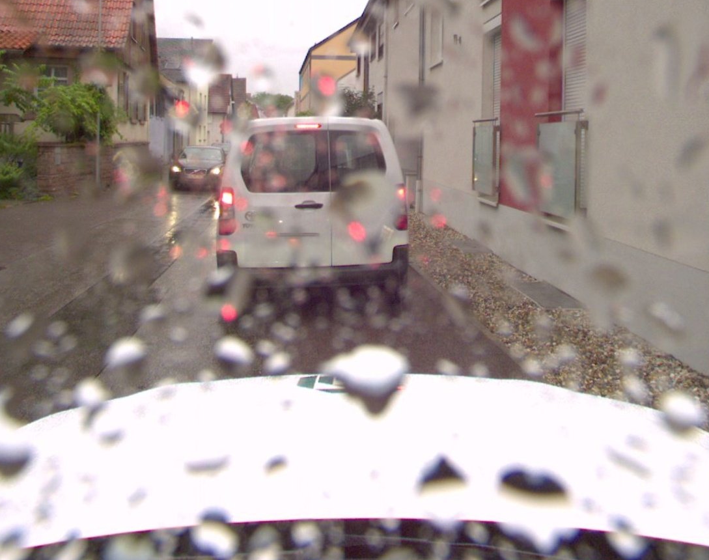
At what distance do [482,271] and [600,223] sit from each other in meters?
2.34

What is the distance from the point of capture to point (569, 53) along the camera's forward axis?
643 centimetres

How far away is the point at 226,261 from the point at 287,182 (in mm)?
851

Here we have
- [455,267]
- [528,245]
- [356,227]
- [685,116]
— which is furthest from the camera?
[455,267]

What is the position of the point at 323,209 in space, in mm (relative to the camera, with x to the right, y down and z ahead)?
(-270, -622, 5564)

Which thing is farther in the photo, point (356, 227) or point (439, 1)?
point (439, 1)

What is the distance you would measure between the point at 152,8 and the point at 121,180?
851cm

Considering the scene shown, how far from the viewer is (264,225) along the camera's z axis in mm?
5572

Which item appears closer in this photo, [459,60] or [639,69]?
[639,69]

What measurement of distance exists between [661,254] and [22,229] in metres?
9.74

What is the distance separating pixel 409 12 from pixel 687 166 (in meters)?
12.2

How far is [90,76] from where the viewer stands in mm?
18126

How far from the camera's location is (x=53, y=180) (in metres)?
15.4

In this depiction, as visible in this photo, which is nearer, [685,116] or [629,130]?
[685,116]

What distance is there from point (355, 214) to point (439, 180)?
22.8 feet

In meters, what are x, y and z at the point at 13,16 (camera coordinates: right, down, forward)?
(-10.44, -7.84, 17.87)

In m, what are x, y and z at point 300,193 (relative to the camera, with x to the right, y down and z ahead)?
(-0.48, -0.76, 5.57)

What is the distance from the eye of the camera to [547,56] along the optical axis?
262 inches

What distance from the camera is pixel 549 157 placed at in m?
6.60

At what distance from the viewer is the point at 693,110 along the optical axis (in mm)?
4221

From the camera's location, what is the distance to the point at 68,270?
7.59 metres

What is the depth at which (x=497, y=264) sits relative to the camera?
26.7ft

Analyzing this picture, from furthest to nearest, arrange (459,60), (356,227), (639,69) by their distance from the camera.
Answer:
(459,60), (356,227), (639,69)
